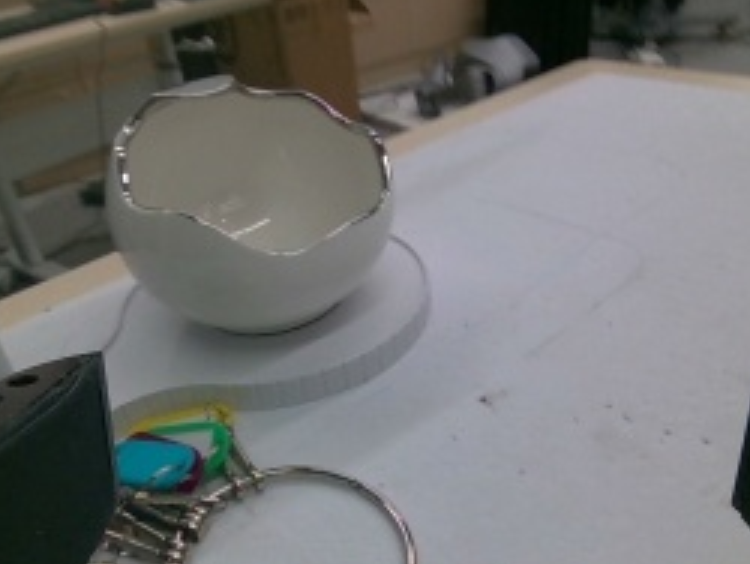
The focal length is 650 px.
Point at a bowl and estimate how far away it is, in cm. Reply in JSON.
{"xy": [250, 223], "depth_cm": 35.2}
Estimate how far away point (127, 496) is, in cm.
23.9
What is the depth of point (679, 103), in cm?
62.3
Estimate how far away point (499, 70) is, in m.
2.16
